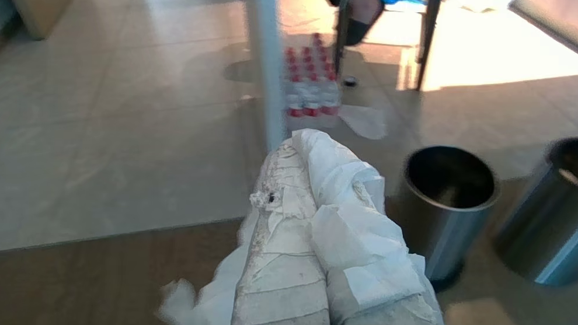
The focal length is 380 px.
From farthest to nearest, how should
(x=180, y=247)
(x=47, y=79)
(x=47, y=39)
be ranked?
(x=47, y=39) > (x=47, y=79) > (x=180, y=247)

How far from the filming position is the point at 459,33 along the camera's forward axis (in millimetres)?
1966

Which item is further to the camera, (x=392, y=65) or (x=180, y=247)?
(x=392, y=65)

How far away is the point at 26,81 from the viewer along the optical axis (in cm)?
170.2

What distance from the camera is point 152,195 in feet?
3.843

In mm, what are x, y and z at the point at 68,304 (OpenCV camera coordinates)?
(-549, 353, 909)

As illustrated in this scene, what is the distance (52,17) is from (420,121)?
208.4cm

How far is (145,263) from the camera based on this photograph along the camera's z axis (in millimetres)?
993

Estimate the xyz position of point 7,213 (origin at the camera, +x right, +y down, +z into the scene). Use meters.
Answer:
(-0.867, 0.156, 1.125)

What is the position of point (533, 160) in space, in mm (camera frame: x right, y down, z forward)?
(807, -7, 1264)

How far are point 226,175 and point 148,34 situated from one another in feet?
4.052

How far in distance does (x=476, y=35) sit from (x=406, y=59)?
0.477 metres

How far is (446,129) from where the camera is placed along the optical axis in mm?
1392

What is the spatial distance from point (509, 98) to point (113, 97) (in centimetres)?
162.5

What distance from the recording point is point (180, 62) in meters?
1.800

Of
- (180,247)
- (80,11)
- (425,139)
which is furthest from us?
(80,11)

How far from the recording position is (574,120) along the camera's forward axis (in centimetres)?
142.1

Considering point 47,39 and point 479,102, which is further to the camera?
point 47,39

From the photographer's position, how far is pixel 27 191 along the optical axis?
1.191 m

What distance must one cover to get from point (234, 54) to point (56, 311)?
1.339 meters

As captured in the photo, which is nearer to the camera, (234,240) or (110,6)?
(234,240)

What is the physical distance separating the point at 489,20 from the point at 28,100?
7.557 feet

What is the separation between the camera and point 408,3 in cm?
226.3
